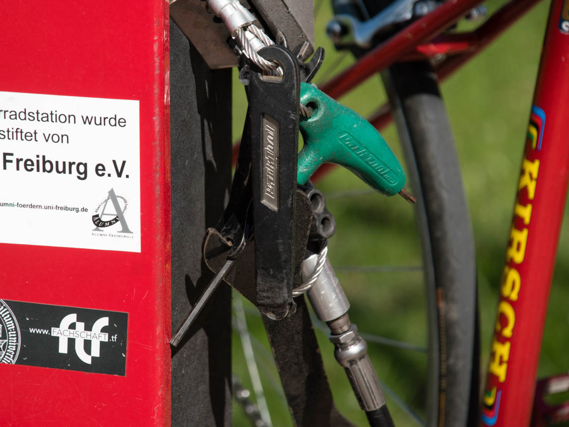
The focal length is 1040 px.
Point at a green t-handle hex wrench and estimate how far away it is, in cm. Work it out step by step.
Pixel: (346, 144)
Opposite edges: (301, 104), (414, 199)
Size in the image = √((414 - 301)² + (199 - 104)²) = 148 px
True size ≈ 6.7 cm
Distance = focal length × true size / size in the image = 1040 × 6.7 / 148 = 47.1 cm
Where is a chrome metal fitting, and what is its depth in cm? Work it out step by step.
Pixel: (359, 369)
Opposite edges: (344, 332), (375, 409)
Size in the image = √((375 - 344)² + (409 - 332)²) = 83 px
True size ≈ 4.0 cm
Distance = focal length × true size / size in the image = 1040 × 4.0 / 83 = 50.1 cm
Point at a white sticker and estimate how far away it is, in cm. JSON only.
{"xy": [24, 169], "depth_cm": 46.5}
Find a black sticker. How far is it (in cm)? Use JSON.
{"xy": [29, 334], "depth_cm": 47.8}
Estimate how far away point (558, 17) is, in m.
0.575
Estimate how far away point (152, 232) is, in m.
0.461
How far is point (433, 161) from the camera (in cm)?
66.4
